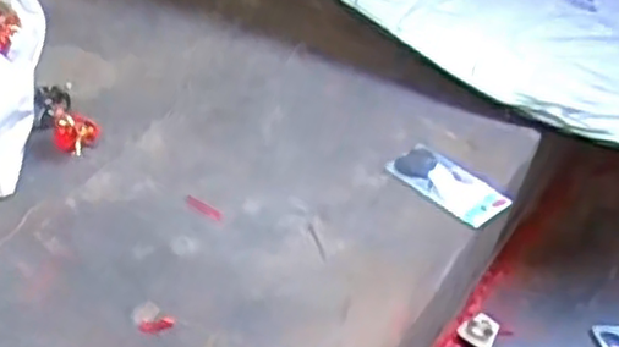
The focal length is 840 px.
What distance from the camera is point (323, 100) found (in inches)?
44.91

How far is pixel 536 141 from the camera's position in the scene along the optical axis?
1.135 m

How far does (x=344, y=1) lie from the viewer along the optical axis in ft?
4.195

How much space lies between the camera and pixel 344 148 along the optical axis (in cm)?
108.9

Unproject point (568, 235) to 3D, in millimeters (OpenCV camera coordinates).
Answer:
(385, 94, 1323)

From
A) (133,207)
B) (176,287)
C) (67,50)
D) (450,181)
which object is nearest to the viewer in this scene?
(176,287)

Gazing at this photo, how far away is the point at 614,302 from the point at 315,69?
0.517 meters

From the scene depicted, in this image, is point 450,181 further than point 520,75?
No

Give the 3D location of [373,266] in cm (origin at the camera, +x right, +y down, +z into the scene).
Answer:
(6.7, 10.0, 91.3)

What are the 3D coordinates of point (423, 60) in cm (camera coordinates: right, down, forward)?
(16.0, -16.1, 122.9)

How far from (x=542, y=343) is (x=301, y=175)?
15.23 inches

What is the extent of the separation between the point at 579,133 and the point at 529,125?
0.238ft

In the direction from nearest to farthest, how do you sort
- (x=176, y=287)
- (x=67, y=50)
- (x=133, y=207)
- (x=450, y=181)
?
(x=176, y=287) → (x=133, y=207) → (x=450, y=181) → (x=67, y=50)

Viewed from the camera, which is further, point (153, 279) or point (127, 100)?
point (127, 100)

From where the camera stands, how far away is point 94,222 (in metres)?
0.900

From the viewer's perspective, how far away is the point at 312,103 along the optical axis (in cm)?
113.7

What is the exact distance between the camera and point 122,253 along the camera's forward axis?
87.0 cm

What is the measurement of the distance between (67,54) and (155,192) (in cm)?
31.9

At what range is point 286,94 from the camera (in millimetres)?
1162

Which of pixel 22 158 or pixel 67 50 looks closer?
pixel 22 158

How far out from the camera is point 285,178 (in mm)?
1020

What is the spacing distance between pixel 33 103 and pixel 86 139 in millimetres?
78

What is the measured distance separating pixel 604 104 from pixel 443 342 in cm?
39.0
